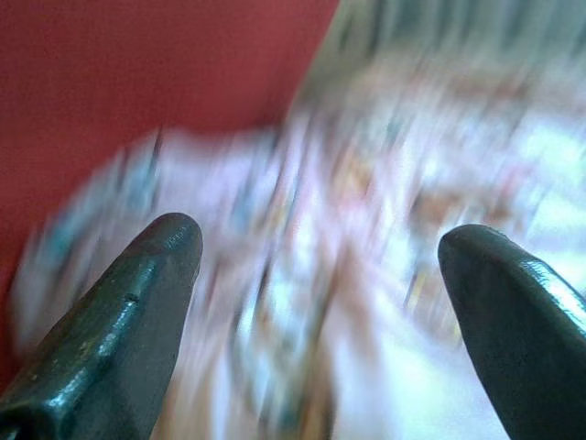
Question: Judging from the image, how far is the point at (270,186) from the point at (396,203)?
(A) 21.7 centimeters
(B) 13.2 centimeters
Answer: (A)

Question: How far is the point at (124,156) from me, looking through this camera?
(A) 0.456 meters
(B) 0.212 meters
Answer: (A)

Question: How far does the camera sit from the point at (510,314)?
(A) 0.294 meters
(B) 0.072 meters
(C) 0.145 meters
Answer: (B)

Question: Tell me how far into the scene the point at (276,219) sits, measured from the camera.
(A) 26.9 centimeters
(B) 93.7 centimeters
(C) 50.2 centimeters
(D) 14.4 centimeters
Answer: (C)

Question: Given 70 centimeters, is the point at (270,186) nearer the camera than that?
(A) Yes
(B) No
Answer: (A)

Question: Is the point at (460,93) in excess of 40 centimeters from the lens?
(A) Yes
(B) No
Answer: (A)

